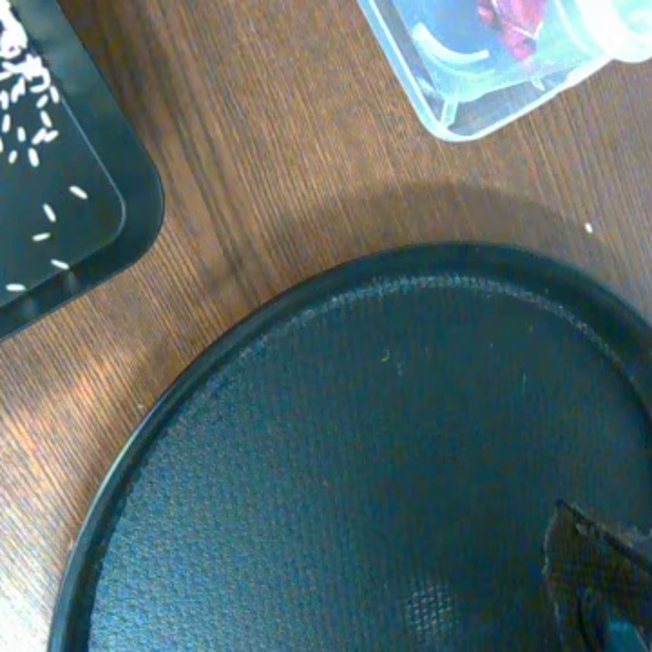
Question: Tell me which way, left or right, the TCP should go for the black box seen at (x=47, y=238).
Answer: left

Question: How far must the end effector move forward until its tips are level with the black box seen at (x=47, y=238)?
Answer: about 14.6 centimetres

Question: How far above or below the gripper's pointing line does the black box seen at (x=47, y=238) sit in the in-hand camera?
Answer: up by 0.4 centimetres

